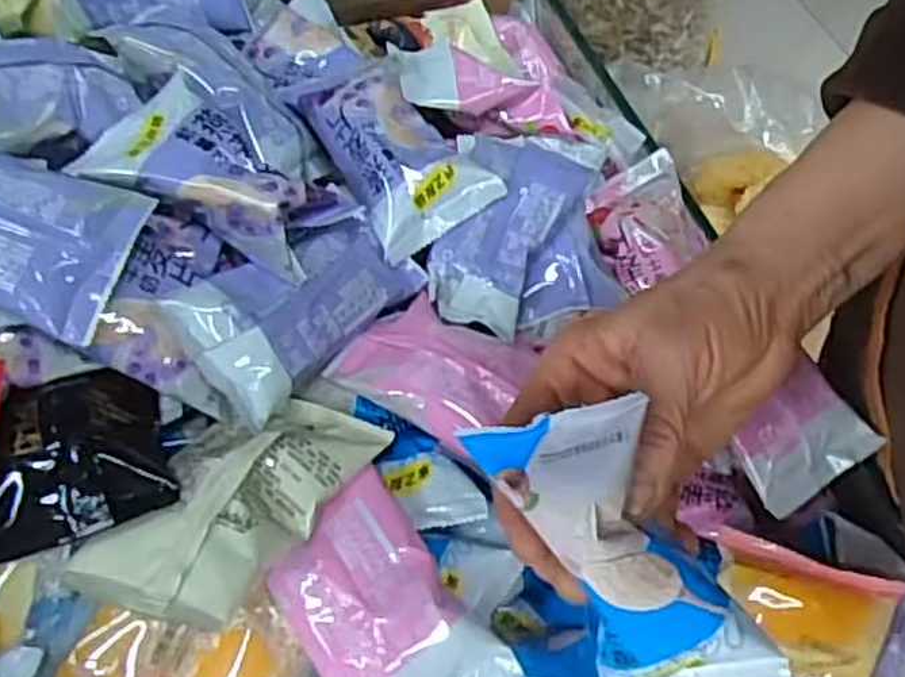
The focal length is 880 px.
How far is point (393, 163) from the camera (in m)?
0.424
